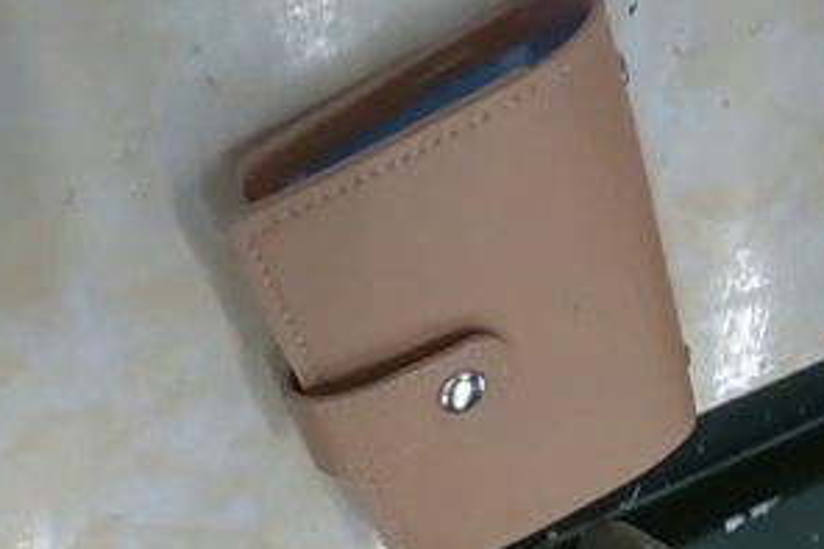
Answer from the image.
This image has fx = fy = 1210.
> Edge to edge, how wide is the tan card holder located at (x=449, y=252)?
~7.6 cm
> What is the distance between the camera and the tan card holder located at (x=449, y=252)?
~21.6 cm
